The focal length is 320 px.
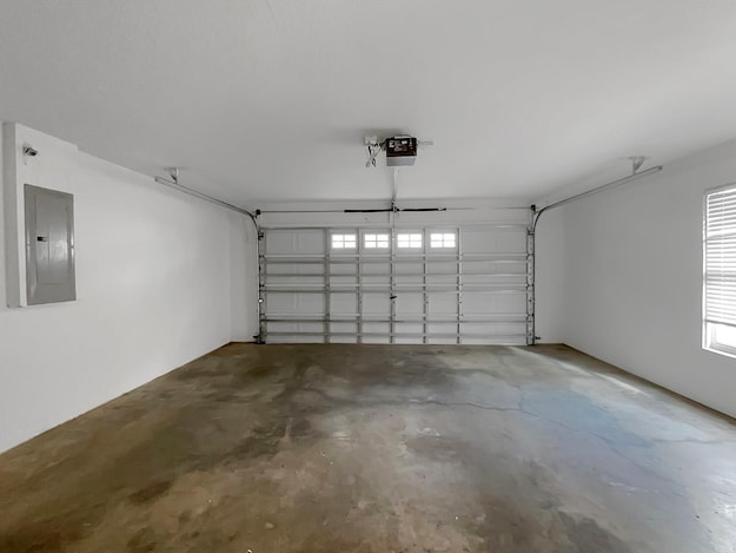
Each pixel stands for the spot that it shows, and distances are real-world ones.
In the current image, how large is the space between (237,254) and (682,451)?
6.58 meters

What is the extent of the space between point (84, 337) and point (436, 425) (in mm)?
3559

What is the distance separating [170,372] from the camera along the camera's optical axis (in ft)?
14.8

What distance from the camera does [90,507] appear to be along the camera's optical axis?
193 centimetres

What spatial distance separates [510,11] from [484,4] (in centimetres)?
13

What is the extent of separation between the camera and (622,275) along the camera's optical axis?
14.5 ft

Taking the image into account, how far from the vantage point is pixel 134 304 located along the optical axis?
154 inches

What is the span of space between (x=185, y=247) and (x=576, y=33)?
5.15m

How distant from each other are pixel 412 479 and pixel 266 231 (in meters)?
5.19

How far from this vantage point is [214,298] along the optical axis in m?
5.77

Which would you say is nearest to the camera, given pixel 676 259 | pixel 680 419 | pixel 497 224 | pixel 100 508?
pixel 100 508

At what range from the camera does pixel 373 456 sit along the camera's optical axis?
2.41 metres

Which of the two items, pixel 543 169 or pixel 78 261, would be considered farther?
pixel 543 169

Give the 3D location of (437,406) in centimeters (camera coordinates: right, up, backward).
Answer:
(73, -135, -331)

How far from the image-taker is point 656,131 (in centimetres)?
270

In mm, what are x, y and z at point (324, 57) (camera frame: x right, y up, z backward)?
(-233, 1176, -1721)

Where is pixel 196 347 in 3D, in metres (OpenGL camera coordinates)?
(-2.79, -1.15, -5.19)

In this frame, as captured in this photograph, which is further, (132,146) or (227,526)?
(132,146)

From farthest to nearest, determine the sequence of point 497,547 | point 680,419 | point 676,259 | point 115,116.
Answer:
1. point 676,259
2. point 680,419
3. point 115,116
4. point 497,547

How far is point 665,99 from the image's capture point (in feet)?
7.13

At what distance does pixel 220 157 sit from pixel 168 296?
2.30 m

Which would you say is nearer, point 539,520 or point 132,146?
point 539,520

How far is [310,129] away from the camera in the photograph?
8.65 feet
